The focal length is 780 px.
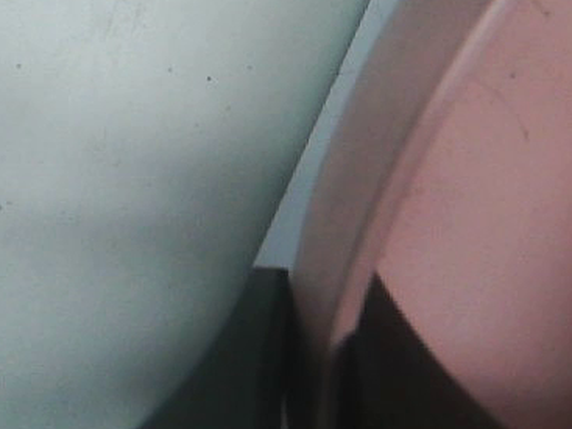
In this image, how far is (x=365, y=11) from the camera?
0.217 meters

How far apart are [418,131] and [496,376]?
7.4 cm

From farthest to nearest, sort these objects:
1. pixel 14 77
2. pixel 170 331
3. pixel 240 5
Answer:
1. pixel 170 331
2. pixel 240 5
3. pixel 14 77

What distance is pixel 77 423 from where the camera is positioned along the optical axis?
0.218m

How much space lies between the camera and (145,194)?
20.3 cm

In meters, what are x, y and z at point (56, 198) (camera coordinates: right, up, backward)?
(-0.055, 0.004, -0.191)

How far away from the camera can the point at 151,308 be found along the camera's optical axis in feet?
0.709

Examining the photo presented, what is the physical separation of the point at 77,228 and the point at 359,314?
0.379ft

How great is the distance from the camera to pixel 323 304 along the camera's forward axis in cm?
9.7

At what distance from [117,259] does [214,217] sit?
2.8cm

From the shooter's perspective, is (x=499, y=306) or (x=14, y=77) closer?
(x=499, y=306)

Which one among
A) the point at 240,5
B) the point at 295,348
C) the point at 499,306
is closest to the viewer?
the point at 295,348

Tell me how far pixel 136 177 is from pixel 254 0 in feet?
0.179

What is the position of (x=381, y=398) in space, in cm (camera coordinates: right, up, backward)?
(1.0, -1.9, -8.3)

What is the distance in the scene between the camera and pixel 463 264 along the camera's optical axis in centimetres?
13.0

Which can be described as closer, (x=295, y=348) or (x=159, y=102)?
(x=295, y=348)

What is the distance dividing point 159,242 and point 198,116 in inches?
1.39

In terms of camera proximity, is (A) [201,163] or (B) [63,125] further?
(A) [201,163]

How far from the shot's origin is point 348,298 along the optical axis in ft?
0.307

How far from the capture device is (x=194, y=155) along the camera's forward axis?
8.07 inches

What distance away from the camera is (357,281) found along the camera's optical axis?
0.092 meters

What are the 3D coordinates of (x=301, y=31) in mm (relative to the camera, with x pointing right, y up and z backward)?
(4, 50, -208)

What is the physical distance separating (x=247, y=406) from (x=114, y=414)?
0.498 feet
